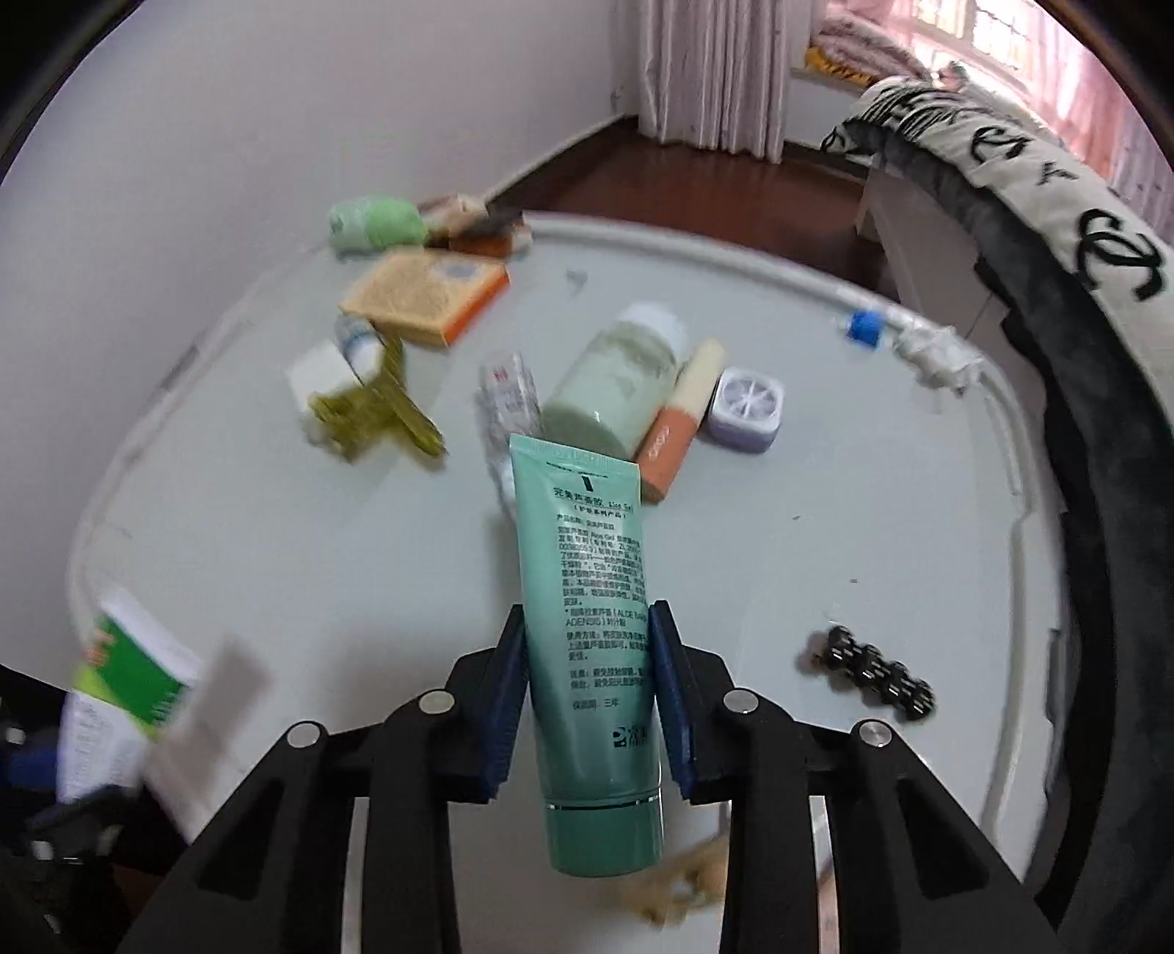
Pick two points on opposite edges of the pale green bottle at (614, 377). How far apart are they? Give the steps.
Physical span ≈ 4.0 cm
Endpoints: (579, 356), (662, 407)
Span in pixels = sqrt((662 - 579)^2 + (407 - 356)^2) = 97 px
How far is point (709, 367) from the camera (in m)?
0.19
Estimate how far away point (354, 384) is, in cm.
20.1
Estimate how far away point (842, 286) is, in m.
0.24
